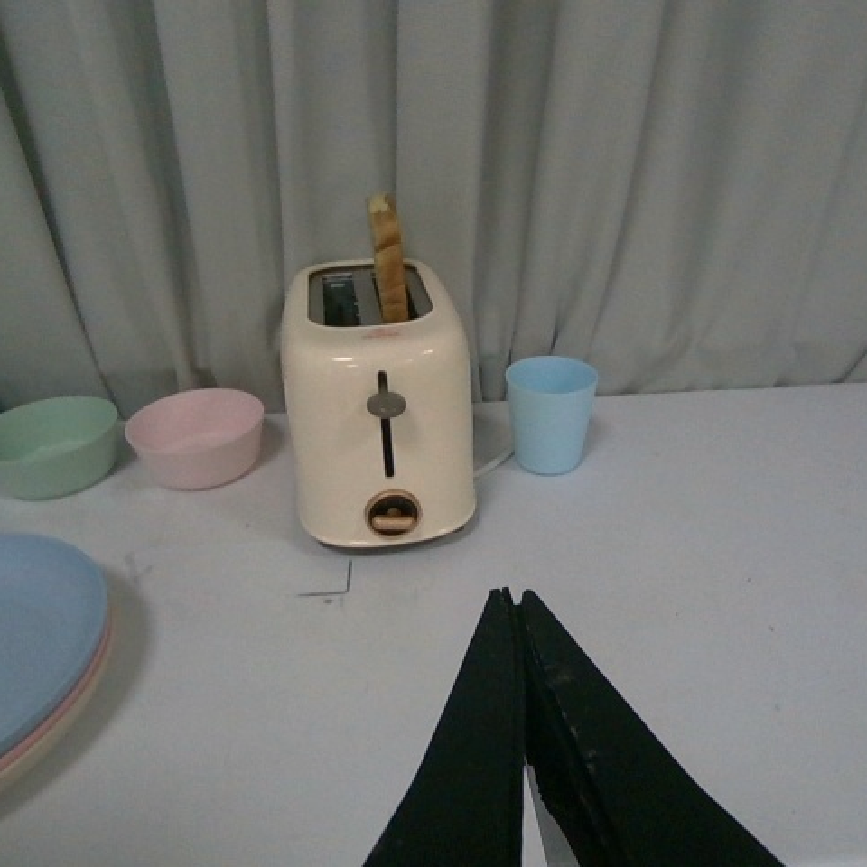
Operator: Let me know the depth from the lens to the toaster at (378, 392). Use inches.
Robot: Estimated at 18.0 in.
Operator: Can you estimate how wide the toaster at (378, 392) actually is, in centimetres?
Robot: Approximately 12.5 cm.
